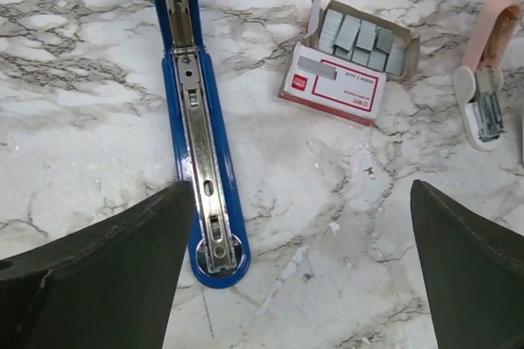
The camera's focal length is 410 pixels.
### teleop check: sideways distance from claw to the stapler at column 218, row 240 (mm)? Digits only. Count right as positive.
-49

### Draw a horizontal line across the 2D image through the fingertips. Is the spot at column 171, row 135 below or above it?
above

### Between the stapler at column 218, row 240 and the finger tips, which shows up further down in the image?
the stapler at column 218, row 240

